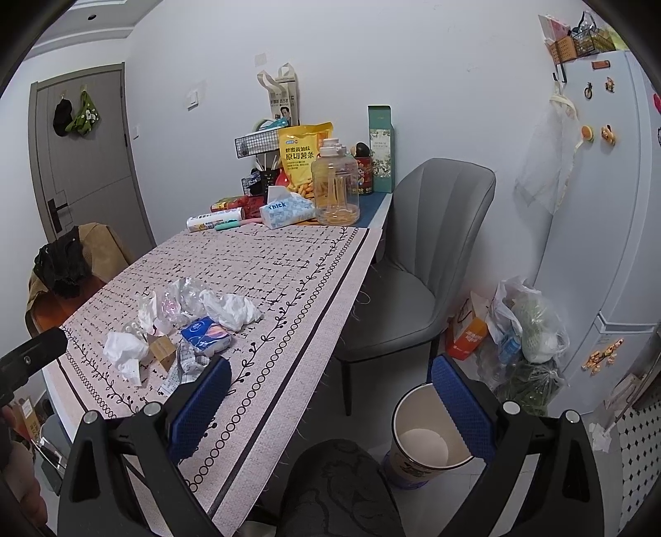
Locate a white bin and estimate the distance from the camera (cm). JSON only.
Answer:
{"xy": [426, 438], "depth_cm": 63.7}

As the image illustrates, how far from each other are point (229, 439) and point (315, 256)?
38.4 cm

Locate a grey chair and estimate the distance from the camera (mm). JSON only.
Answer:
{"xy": [417, 264], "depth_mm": 937}

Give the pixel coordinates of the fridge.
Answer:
(612, 215)

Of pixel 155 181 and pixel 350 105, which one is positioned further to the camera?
pixel 155 181

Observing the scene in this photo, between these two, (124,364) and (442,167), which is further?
(442,167)

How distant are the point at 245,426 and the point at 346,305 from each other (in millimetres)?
225

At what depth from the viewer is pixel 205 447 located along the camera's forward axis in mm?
196

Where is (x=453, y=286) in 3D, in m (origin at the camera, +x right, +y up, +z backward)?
(0.341, -0.010, -0.646)

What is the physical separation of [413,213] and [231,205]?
25.53 inches

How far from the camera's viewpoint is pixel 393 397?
3.242 feet

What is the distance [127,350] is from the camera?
255mm

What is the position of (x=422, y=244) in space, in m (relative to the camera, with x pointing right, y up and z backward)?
(0.339, 0.145, -0.893)

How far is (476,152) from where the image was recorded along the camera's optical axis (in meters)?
0.774

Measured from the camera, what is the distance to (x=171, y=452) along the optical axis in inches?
2.08

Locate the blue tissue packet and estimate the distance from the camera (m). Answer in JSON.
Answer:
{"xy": [205, 333], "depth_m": 0.310}

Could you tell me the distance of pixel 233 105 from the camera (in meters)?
0.972

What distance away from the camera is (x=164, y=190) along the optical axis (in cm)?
141.5

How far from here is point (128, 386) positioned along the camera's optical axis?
250 mm

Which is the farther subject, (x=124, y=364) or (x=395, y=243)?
(x=395, y=243)

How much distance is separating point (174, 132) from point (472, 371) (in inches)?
83.89
